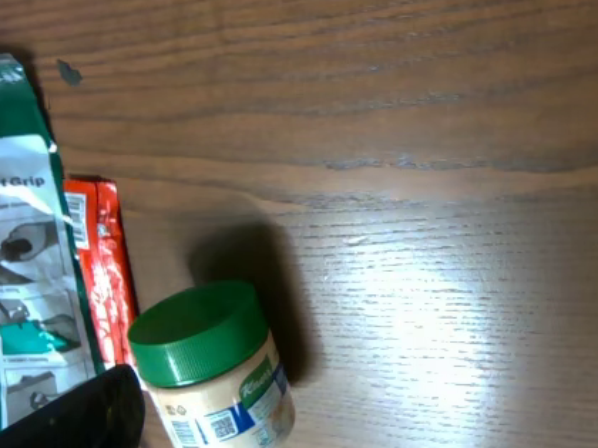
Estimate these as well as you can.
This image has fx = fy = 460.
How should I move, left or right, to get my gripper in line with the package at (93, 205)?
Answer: left
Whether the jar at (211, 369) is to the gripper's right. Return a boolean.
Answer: false
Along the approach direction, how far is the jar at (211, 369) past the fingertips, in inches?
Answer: ~3.8 in
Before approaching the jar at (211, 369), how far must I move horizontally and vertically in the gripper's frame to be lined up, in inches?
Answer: 2.8 in to the left; 3.1 in down
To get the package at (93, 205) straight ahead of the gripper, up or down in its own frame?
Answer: down
